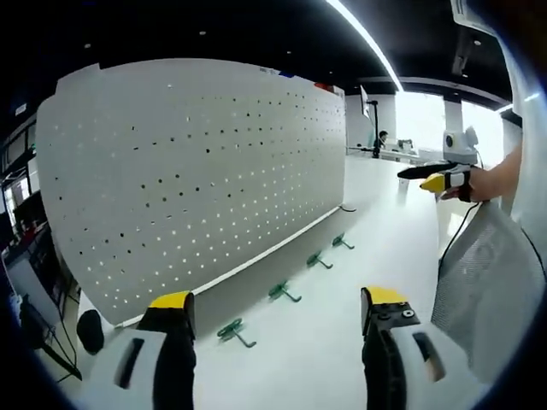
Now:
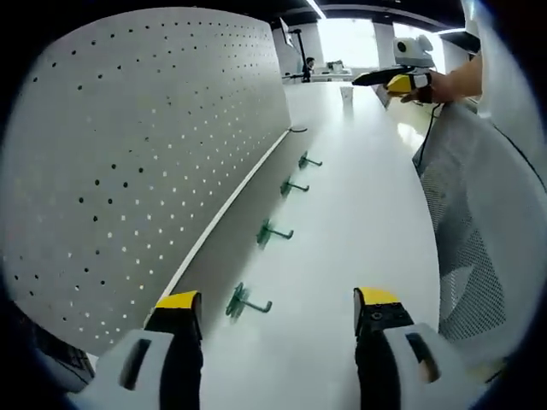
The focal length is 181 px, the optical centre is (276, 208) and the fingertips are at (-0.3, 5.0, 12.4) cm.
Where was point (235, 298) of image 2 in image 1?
[229, 327]
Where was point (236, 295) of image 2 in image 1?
[232, 325]
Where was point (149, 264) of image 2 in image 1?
[178, 273]
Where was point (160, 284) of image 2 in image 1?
[178, 290]
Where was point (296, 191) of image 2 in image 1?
[320, 266]
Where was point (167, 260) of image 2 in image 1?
[192, 277]
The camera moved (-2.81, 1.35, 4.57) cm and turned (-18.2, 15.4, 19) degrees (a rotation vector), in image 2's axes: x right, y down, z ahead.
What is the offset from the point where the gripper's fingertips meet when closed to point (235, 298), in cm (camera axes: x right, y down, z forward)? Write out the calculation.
Same point in image 1: (229, 327)
Lens distortion: too large to triangulate
Depth ≈ 18.5 cm
Right of the camera ≈ -4.7 cm
Down from the camera ≈ 10.3 cm
From the fingertips = (right, down, depth) - fingertips = (-4.7, 10.3, 18.5) - (-0.3, 5.0, 12.4) = (-4.4, 5.3, 6.1) cm
Between the fingers? no
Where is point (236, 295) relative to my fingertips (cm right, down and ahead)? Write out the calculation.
Same point in image 1: (232, 325)
Lens distortion: too large to triangulate
Depth ≈ 18.4 cm
Right of the camera ≈ -4.5 cm
Down from the camera ≈ 9.7 cm
From the fingertips = (right, down, depth) - fingertips = (-4.5, 9.7, 18.4) - (-0.3, 5.0, 12.4) = (-4.2, 4.7, 6.0) cm
Between the fingers? no
